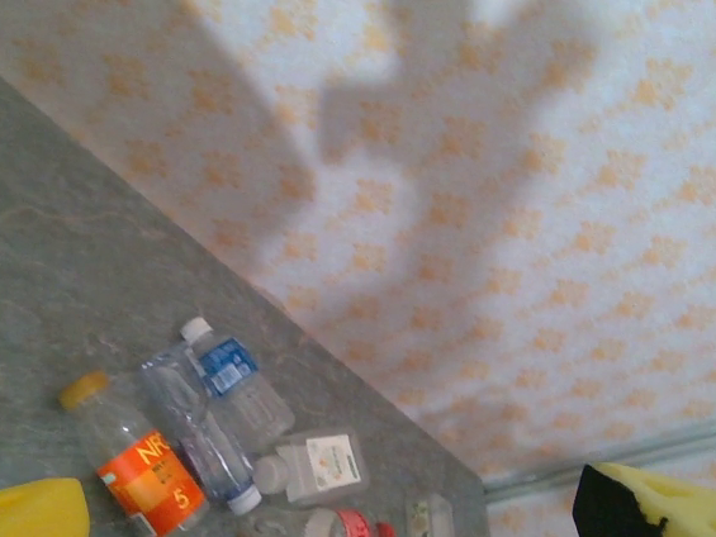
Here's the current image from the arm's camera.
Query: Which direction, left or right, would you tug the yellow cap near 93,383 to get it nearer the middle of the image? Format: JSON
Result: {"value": "right"}
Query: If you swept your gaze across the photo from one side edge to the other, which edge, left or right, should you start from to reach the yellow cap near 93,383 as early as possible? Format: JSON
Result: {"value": "left"}
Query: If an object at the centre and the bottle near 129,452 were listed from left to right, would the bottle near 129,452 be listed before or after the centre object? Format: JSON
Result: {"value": "before"}
